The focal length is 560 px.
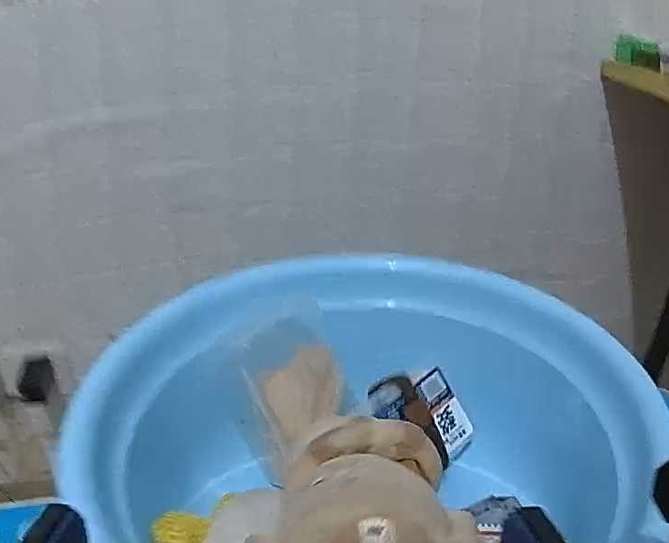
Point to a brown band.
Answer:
(421,412)

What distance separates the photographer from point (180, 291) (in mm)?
734

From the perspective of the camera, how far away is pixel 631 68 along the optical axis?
2.102ft

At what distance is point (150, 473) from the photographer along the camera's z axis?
0.228 meters

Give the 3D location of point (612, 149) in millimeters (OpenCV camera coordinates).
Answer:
(418, -196, 759)

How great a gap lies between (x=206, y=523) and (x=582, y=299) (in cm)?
82.8

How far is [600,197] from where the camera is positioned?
79.3 centimetres

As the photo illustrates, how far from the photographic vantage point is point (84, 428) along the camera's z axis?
198 mm

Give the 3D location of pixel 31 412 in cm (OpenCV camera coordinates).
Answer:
(-47.1, 20.9, 75.9)

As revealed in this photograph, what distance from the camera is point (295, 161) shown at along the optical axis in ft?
2.250

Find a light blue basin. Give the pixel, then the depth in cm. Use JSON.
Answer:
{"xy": [142, 403], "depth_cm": 24.3}

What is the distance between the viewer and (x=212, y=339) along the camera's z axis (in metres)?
0.289

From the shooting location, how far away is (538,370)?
280 mm

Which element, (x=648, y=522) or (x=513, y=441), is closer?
(x=648, y=522)

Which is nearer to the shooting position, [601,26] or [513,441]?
[513,441]

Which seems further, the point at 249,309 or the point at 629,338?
the point at 629,338

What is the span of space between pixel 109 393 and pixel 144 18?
500 millimetres

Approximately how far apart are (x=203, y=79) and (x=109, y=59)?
11.2 centimetres

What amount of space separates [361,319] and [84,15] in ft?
1.620
